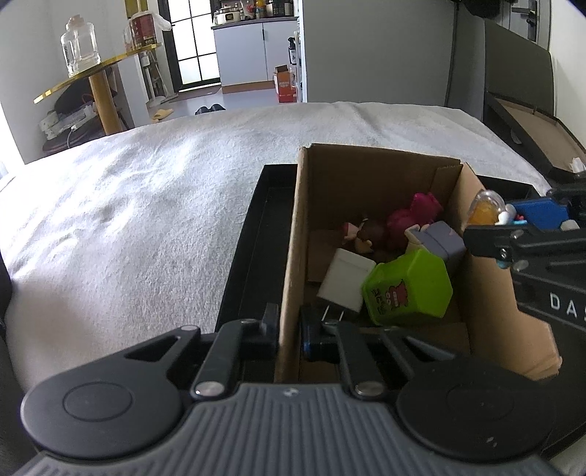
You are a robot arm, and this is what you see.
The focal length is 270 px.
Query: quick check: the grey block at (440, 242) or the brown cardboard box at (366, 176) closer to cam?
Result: grey block
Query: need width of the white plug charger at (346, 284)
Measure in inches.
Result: 1.2
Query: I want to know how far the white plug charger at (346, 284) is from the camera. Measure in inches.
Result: 8.3
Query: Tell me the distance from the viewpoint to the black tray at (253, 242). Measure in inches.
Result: 10.8
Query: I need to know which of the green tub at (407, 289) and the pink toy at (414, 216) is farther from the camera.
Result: pink toy
